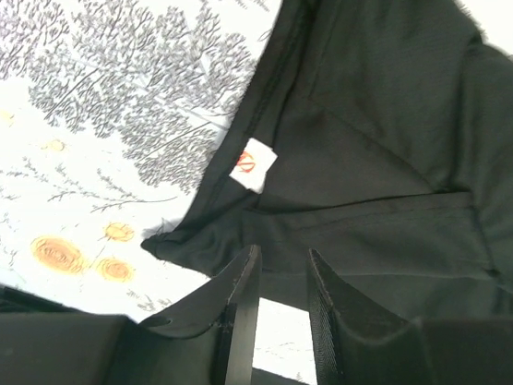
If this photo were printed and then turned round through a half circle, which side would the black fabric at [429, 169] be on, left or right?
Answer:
Left
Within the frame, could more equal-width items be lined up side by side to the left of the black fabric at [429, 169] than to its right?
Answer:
Yes
